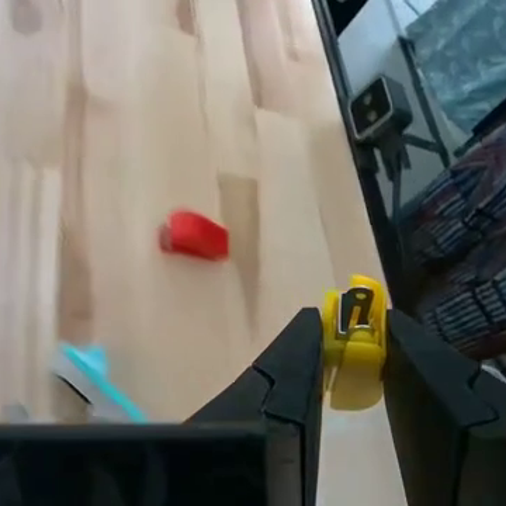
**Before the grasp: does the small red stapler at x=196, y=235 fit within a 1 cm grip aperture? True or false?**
False

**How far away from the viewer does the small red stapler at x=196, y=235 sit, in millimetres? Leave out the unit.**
257

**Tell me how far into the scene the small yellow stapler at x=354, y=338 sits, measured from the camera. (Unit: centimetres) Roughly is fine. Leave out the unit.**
9

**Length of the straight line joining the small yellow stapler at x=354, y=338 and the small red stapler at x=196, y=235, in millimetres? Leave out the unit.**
181

